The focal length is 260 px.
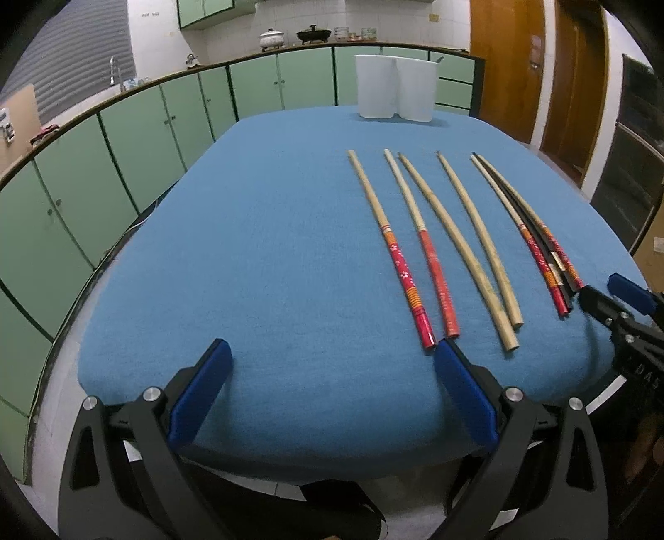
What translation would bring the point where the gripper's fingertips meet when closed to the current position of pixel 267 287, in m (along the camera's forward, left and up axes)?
(0.016, 0.038, 0.026)

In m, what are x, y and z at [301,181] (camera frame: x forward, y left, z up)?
(0.230, 0.030, 0.086)

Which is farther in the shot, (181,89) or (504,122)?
(504,122)

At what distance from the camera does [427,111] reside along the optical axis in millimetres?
374

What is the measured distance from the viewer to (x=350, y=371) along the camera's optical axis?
0.110 metres

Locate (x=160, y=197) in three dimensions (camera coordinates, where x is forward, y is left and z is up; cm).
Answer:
(128.2, 108.6, 47.1)

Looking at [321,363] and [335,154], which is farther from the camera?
[335,154]

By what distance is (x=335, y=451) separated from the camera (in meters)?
0.087

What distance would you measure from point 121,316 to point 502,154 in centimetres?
48.7

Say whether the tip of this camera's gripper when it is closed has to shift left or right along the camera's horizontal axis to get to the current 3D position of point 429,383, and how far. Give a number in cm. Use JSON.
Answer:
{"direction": "right", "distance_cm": 4.4}

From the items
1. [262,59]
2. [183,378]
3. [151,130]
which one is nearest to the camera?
[183,378]

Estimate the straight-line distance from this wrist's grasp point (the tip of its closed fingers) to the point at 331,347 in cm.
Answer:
1.2

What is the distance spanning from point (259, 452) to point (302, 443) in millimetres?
21

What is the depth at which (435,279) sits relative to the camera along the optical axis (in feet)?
0.448

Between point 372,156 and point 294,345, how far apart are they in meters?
0.227

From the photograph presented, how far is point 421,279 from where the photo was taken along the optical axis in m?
0.143

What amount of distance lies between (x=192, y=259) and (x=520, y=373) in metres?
0.221

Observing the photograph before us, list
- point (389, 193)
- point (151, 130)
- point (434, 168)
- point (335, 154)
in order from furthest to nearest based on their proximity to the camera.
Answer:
point (151, 130) > point (335, 154) > point (434, 168) > point (389, 193)

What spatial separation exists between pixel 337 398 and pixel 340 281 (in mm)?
66

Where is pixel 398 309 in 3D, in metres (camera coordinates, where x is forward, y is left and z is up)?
(0.131, -0.034, -0.019)

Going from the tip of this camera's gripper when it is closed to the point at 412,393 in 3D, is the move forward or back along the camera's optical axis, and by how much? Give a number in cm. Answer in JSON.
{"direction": "back", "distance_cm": 3.0}

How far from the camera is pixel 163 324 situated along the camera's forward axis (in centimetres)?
13.1

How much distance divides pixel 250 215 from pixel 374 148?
180 mm

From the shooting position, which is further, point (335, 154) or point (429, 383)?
point (335, 154)

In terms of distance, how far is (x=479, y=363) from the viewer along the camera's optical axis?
0.106m

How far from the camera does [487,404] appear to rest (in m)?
0.063

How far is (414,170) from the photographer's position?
8.87 inches
